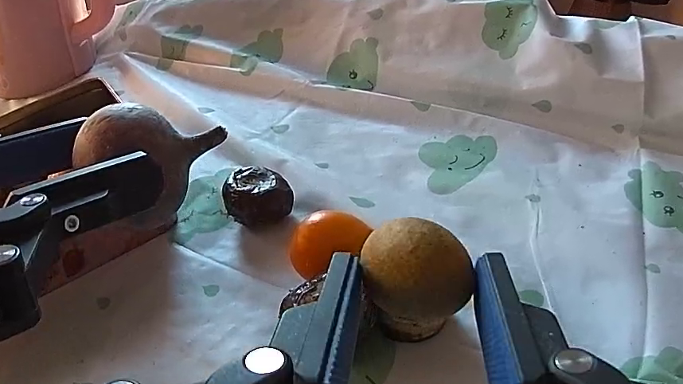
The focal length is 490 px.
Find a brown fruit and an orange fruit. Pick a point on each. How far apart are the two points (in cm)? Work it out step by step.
Brown fruit: at (130, 143), depth: about 14.1 cm
Orange fruit: at (329, 240), depth: about 20.0 cm
Difference across the image: about 7.0 cm
Depth difference = 20.0 - 14.1 = 5.9 cm
Straight-line distance = sqrt(difference across the image^2 + depth difference^2) = sqrt(7.0^2 + 5.9^2) = 9.2 cm
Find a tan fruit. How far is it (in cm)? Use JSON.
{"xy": [418, 266], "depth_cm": 11.0}
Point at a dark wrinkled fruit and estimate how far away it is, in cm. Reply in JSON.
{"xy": [257, 196], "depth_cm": 23.4}
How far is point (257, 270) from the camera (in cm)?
21.4
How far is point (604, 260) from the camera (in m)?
0.21
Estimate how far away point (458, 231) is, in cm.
23.8
